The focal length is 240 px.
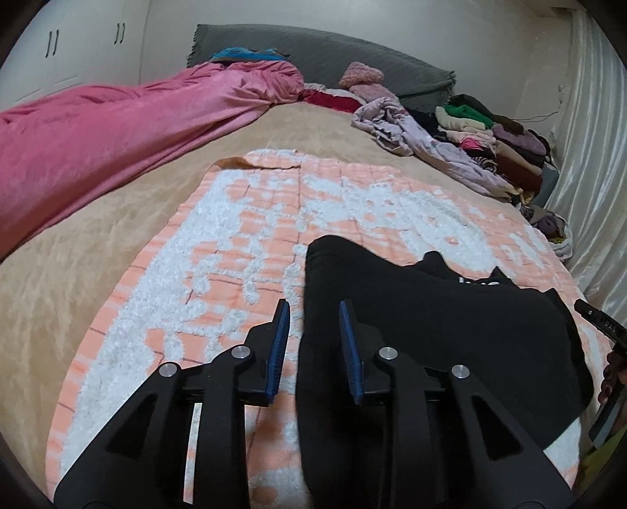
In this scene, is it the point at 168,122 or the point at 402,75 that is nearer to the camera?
the point at 168,122

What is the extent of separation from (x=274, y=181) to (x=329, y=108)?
1.199 metres

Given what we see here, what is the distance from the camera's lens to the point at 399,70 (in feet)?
4.594

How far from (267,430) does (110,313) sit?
0.157 meters

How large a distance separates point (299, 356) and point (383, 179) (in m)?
0.416

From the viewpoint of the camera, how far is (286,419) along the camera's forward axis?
0.127 metres

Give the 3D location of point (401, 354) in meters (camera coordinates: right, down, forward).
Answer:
(0.030, 0.036, 0.074)

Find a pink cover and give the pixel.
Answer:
(117, 129)

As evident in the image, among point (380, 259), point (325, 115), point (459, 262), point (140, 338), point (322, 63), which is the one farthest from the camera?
point (322, 63)

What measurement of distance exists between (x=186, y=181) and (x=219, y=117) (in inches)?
11.42

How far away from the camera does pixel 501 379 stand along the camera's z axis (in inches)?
5.44

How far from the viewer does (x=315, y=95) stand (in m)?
1.320

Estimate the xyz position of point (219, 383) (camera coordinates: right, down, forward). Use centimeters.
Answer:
(-2.8, 4.0, 6.0)

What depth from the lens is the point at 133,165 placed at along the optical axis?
322 millimetres

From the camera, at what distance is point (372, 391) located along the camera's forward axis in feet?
0.203

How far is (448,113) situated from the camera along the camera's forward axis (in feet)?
4.703

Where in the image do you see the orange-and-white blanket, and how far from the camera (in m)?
(243, 243), 0.244 m

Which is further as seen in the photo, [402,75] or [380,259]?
[402,75]

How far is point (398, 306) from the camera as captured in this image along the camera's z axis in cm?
17.7

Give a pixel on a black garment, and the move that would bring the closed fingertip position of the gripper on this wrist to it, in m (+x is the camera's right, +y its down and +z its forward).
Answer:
(450, 325), offset (0.116, 0.029, 0.043)
